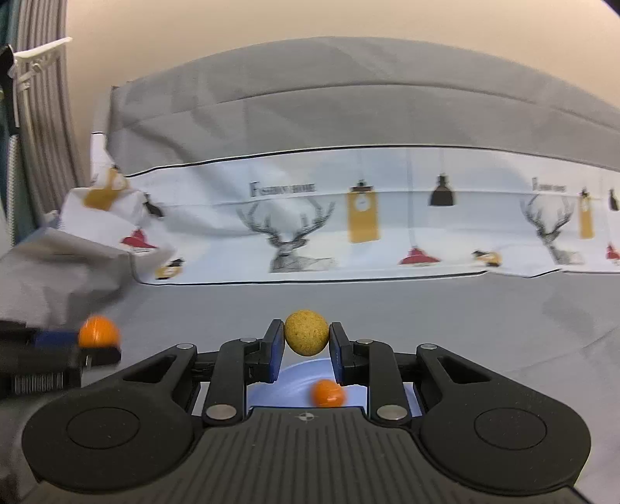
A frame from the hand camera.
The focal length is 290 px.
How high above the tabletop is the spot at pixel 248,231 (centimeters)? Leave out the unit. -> 3.1
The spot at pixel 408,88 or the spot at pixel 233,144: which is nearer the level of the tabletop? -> spot at pixel 233,144
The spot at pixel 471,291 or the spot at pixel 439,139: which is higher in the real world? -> spot at pixel 439,139
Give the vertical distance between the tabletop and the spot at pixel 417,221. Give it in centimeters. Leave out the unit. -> 3.7
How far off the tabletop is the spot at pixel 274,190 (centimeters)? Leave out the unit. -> 10.8
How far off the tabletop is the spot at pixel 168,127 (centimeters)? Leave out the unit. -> 26.8
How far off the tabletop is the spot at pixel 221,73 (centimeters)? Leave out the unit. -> 36.3
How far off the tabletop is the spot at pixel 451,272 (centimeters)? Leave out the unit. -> 0.0
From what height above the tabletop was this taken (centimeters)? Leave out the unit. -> 30.3
